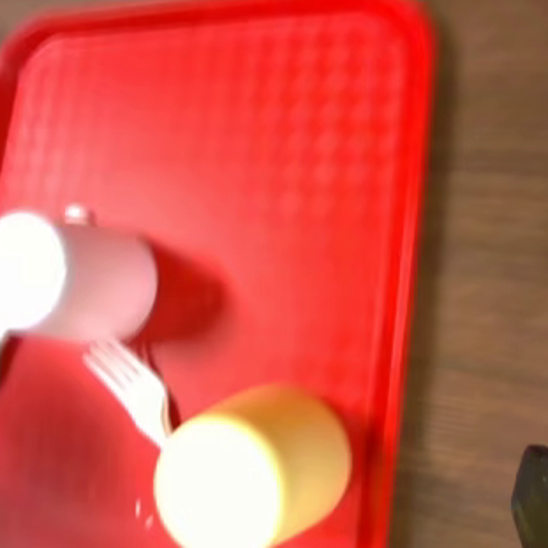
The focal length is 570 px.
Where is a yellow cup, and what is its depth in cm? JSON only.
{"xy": [254, 459], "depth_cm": 21.7}
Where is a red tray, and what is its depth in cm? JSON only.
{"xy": [215, 115], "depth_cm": 34.7}
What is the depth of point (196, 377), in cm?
32.3
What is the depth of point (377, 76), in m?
0.314
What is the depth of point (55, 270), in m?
0.263
